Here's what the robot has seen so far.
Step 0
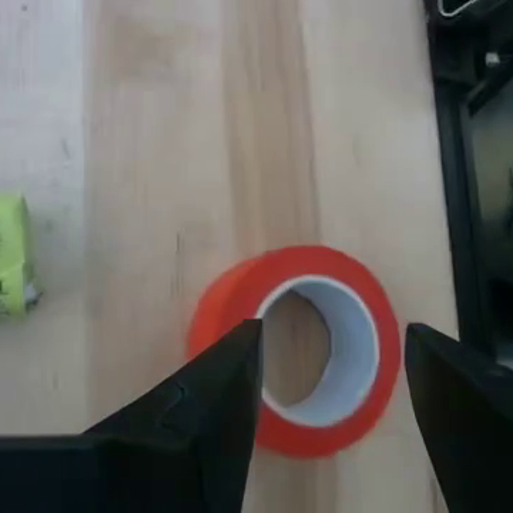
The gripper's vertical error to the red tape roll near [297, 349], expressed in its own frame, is 0.022 meters down.
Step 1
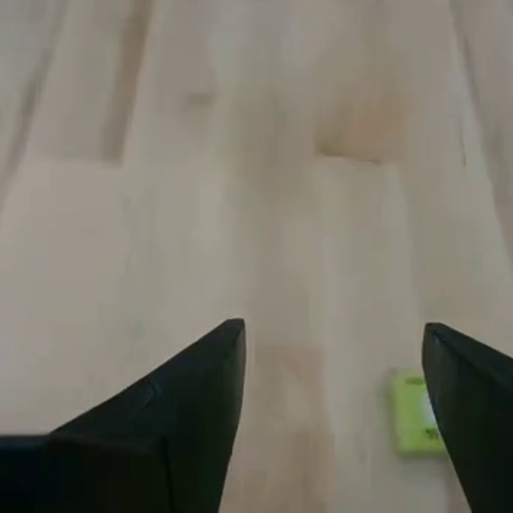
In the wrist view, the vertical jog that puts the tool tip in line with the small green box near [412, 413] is 0.051 meters down.
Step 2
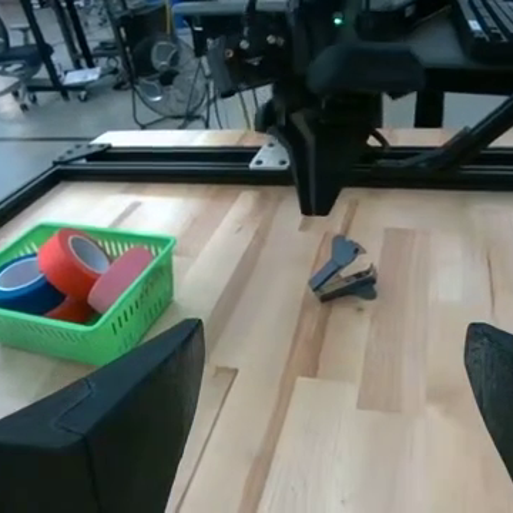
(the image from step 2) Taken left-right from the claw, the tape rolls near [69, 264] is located 0.183 meters to the left.
